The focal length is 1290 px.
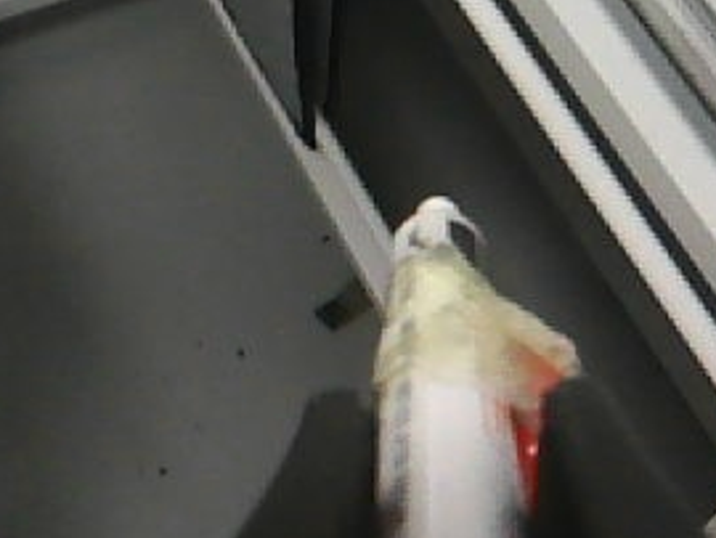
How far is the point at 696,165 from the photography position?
1.068 feet

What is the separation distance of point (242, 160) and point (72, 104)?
0.172 meters

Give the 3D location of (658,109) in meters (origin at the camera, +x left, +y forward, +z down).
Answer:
(-0.079, 0.333, -0.041)

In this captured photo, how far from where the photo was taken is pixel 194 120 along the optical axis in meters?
1.236

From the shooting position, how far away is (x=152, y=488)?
3.547 feet

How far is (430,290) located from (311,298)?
100.3 centimetres

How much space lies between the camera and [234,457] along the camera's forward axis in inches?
43.05

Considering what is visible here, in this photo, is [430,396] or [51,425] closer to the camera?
[430,396]

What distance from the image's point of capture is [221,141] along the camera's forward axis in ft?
4.021

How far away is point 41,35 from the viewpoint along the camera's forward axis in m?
1.277

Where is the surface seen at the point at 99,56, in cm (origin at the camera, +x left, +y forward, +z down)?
(24.9, 126.7, -20.6)

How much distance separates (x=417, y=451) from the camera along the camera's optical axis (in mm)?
109

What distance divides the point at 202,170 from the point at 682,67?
0.940 meters

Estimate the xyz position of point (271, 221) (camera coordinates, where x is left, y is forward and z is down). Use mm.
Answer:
(78, 1189, -44)

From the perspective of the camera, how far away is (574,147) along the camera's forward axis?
1.287 ft

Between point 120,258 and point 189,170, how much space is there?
0.340 ft

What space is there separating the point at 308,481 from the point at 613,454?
0.075 ft

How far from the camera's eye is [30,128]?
1.232m

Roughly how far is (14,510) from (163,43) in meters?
0.460
